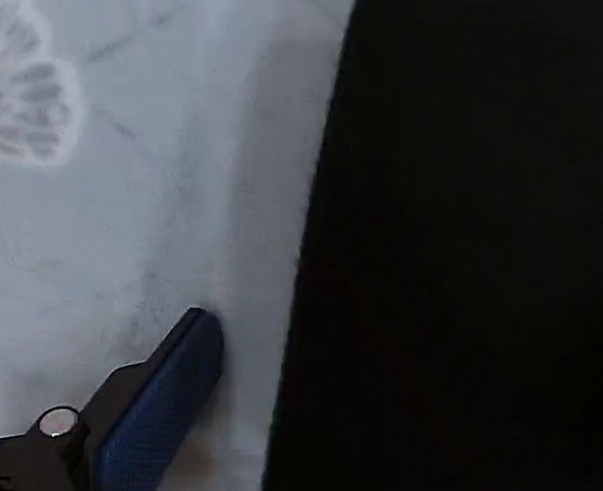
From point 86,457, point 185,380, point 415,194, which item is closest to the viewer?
point 86,457

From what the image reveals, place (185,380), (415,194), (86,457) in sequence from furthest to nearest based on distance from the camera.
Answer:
(415,194) > (185,380) > (86,457)

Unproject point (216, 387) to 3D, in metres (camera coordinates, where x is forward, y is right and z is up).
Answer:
(0.114, -0.020, -0.032)

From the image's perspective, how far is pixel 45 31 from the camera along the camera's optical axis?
119 mm

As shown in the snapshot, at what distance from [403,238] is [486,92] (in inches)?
1.88

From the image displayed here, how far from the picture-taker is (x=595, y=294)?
0.126m

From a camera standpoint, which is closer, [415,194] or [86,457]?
[86,457]

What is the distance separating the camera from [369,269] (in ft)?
0.392

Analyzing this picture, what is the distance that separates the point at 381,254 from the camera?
120 millimetres

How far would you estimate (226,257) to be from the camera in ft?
0.394

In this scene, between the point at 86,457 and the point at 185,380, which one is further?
the point at 185,380

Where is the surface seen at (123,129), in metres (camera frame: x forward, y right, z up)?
(0.120, -0.044, 0.026)

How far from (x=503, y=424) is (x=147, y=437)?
0.083 metres

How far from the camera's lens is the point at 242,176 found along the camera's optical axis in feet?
0.408

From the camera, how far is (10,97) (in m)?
0.114

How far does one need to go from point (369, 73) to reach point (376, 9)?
0.020m

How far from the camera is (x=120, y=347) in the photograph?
0.111 meters

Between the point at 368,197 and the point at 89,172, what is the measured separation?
0.067 metres

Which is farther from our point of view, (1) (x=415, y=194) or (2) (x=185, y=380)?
(1) (x=415, y=194)

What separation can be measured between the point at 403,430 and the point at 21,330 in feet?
0.293

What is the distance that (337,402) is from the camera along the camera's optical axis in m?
0.115

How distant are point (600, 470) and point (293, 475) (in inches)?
3.29

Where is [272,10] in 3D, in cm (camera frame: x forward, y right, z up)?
(13.4, -1.0, 6.3)
